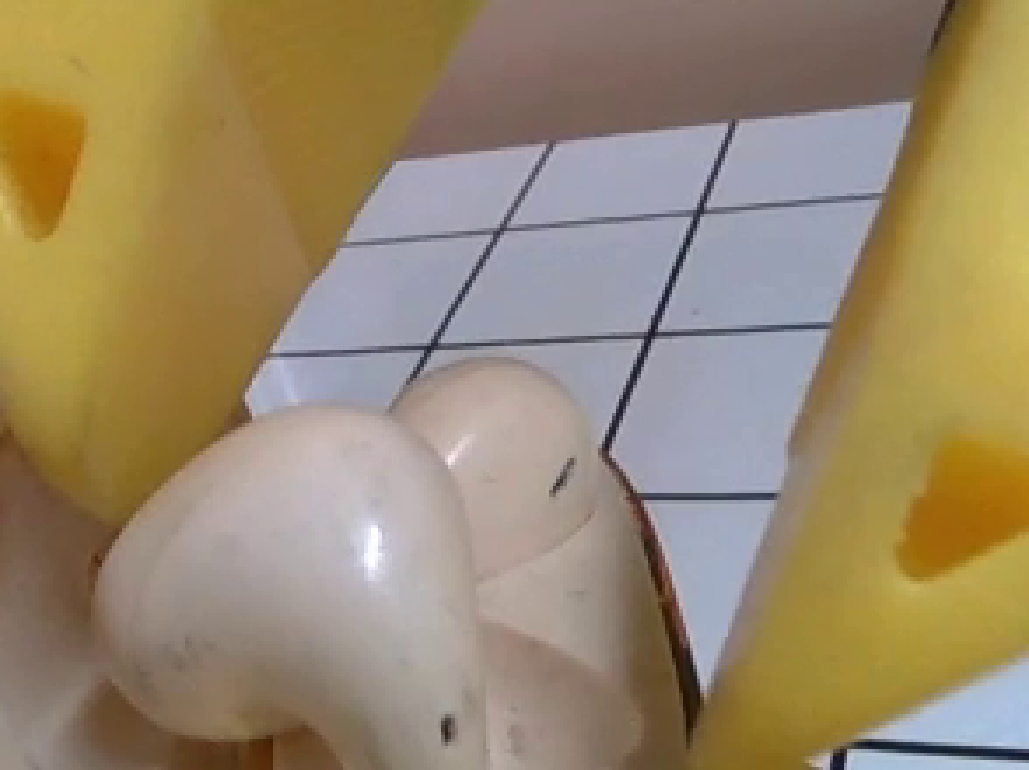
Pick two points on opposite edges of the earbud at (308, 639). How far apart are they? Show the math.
True size ≈ 1.7 cm
Opposite edges: (100, 650), (481, 631)
Apparent size = √((481 - 100)² + (650 - 631)²) = 381 px
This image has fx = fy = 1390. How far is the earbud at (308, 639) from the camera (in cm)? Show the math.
Distance = focal length × true size / apparent size = 1390 × 1.7 / 381 = 6.2 cm
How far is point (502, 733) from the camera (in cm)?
6.6
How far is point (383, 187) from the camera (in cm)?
77.0
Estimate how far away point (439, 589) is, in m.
0.061
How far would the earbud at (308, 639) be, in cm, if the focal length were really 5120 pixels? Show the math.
Distance = focal length × true size / apparent size = 5120 × 1.7 / 381 = 22.8 cm
